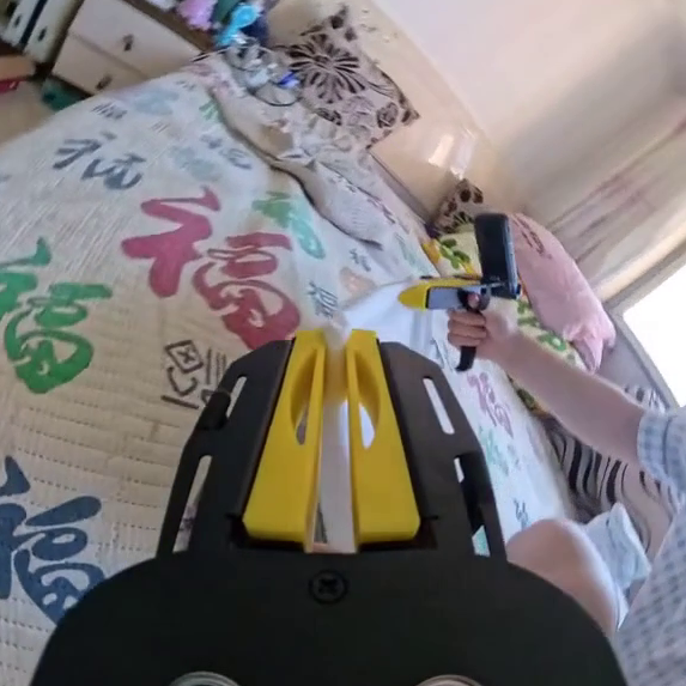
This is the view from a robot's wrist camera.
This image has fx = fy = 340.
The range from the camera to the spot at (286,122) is 614 millimeters.
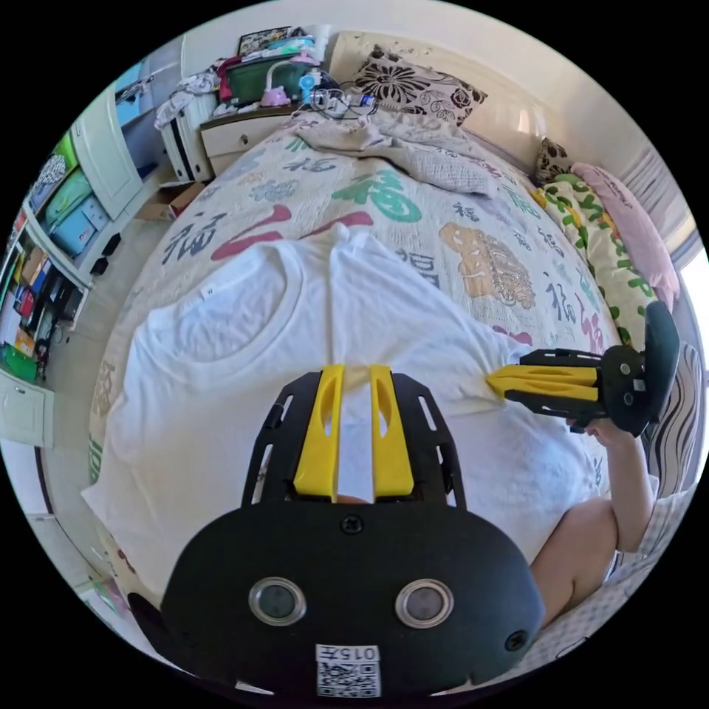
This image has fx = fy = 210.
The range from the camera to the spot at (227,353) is 158 millimeters.
